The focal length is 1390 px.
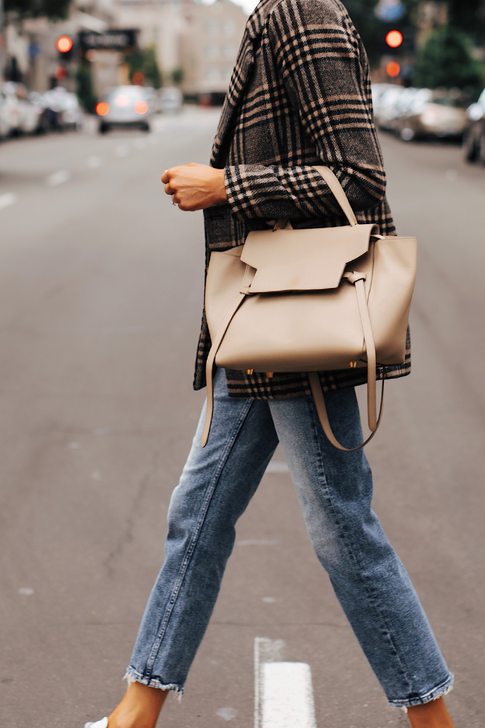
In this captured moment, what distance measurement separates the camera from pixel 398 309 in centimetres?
257

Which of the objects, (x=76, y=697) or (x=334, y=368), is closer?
(x=334, y=368)

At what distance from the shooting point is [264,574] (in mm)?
4438

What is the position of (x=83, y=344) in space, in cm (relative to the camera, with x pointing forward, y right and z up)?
(843, -96, 12)

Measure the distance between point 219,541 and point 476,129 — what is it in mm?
24578

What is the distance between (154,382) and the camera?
7356mm

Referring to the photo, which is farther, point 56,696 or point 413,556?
point 413,556

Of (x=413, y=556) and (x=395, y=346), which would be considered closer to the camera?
(x=395, y=346)

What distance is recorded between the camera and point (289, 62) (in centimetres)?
258

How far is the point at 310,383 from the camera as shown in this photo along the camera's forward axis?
2.69m

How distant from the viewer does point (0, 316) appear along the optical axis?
9497 mm

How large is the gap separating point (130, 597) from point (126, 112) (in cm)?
4799

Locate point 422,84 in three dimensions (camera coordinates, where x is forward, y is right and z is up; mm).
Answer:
(60305, 7848, 12206)

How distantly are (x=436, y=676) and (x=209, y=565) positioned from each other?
52 centimetres

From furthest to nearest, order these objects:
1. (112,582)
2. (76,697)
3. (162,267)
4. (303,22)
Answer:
(162,267)
(112,582)
(76,697)
(303,22)

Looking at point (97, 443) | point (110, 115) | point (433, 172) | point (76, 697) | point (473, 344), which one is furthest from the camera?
point (110, 115)

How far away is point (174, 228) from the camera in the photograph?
1546 centimetres

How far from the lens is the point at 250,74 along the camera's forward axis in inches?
105

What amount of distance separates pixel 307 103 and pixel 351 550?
90 centimetres

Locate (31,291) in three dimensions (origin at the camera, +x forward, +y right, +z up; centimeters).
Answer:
(1069, -162, 56)

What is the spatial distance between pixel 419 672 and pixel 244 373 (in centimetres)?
73

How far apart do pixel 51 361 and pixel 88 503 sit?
2.82 meters

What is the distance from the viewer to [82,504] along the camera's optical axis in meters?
5.18
